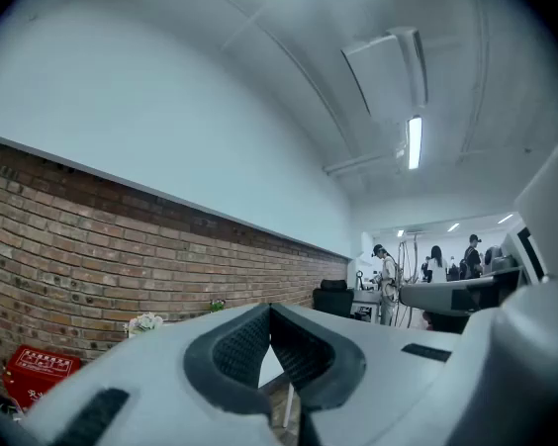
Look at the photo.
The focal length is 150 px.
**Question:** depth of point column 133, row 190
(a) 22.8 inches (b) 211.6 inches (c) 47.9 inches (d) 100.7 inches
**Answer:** a

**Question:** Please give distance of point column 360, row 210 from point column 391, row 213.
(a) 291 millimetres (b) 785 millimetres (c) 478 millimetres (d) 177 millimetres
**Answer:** b

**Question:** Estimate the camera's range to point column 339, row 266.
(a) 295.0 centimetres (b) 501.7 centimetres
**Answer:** a

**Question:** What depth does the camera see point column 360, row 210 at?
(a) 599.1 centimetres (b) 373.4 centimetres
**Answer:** b

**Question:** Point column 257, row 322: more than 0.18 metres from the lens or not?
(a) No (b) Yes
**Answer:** a

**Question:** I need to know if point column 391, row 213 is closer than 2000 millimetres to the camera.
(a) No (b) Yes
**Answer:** a

